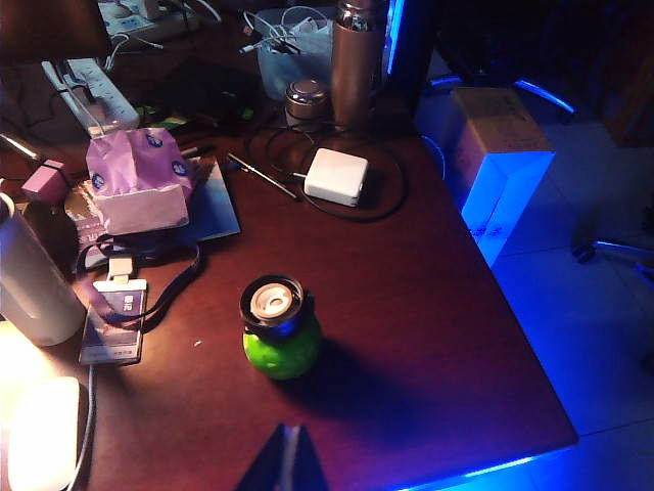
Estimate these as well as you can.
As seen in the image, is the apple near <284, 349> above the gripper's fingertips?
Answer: Yes
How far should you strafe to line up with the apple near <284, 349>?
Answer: 4.4 cm left
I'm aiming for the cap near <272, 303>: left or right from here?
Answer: Left
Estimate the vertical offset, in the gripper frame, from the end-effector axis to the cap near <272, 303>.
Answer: 18.0 cm down
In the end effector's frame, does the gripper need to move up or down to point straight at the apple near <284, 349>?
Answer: Down
